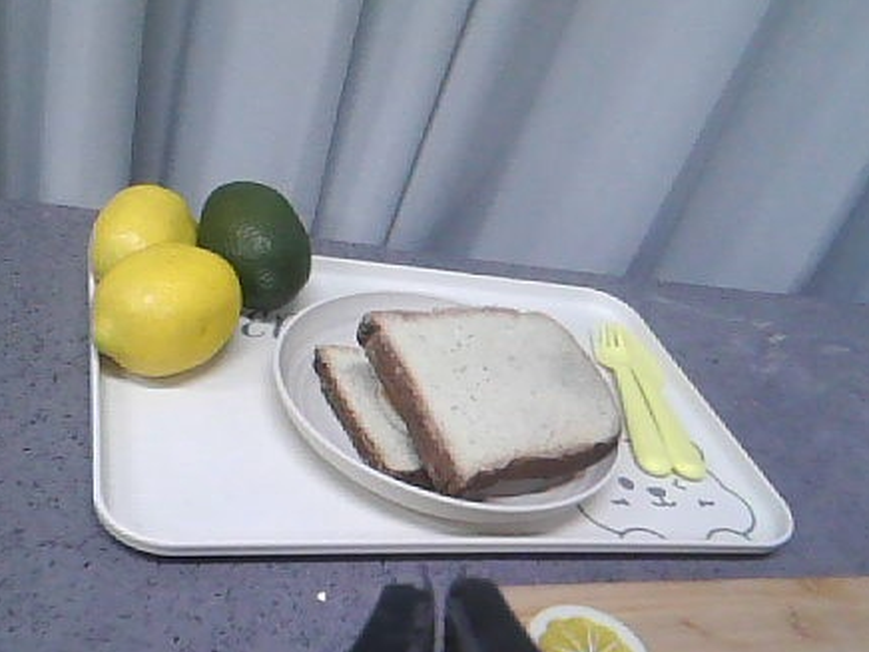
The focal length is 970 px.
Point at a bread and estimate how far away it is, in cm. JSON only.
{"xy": [499, 397], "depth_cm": 50.1}
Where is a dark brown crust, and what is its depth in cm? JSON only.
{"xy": [361, 441], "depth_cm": 49.3}
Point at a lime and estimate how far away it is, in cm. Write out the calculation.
Location: (250, 224)
Endpoints: (217, 187), (296, 293)
Apparent size = sqrt((296 - 217)^2 + (293 - 187)^2) = 132 px
Physical size: about 7.6 cm
Distance from the camera = focal length * physical size / apparent size = 970 * 7.6 / 132 = 55.8 cm
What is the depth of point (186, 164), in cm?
67.6
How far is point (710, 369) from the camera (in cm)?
70.6
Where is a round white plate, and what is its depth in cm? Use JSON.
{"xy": [329, 322], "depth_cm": 59.5}
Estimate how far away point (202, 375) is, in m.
0.527
